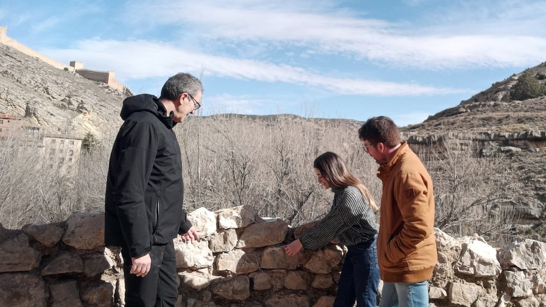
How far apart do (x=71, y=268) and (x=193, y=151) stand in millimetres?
7678

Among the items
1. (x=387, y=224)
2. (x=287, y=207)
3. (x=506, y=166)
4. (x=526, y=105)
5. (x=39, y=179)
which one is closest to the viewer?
(x=387, y=224)

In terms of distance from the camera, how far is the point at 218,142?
10.6 m

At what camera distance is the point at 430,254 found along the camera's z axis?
231 centimetres

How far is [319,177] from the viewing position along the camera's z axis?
3010 millimetres

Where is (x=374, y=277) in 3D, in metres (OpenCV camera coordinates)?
(0.66, 0.81, 2.74)

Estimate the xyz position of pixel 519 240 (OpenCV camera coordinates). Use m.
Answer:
(2.04, 0.72, 3.44)

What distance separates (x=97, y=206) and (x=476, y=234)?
10377 mm

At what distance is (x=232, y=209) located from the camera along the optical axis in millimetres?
3488

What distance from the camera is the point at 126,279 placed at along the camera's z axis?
7.38 feet

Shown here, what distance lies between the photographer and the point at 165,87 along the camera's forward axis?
2.46 m

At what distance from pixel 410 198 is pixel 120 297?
2218 millimetres

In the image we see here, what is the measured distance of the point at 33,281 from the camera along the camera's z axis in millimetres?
2863

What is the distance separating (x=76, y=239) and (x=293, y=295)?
1.72 meters

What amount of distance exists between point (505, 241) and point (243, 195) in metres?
8.48

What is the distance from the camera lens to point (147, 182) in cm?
218

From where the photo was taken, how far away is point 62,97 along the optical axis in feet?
116

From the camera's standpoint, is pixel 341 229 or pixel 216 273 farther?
pixel 216 273

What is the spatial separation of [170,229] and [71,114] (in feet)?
113

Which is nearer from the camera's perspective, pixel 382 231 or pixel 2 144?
pixel 382 231

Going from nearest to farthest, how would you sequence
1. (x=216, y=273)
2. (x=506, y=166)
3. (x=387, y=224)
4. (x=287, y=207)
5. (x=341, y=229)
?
(x=387, y=224)
(x=341, y=229)
(x=216, y=273)
(x=287, y=207)
(x=506, y=166)

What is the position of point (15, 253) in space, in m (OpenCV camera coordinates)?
(-1.74, 0.67, 2.82)

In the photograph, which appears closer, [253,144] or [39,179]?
[253,144]
